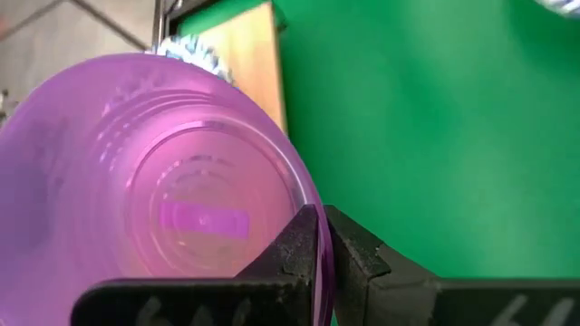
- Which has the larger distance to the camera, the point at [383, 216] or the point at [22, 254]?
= point at [383, 216]
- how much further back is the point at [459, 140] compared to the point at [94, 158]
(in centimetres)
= 14.3
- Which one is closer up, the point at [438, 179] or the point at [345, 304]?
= point at [345, 304]
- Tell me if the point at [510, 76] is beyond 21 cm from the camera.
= Yep.
